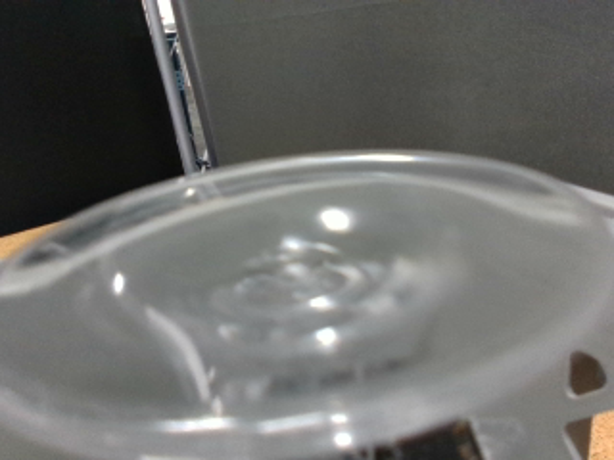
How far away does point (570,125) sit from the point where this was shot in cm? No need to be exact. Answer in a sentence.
The depth is 29 centimeters.
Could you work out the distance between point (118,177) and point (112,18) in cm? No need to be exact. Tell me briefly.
Somewhere around 18 centimeters.
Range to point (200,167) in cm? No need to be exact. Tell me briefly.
Roughly 76 centimeters.
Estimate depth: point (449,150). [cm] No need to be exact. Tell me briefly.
Depth: 36 centimeters.
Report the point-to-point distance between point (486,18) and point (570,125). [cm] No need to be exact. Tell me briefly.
Around 7 centimeters.
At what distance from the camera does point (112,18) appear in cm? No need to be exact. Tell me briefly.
Maybe 67 centimeters.
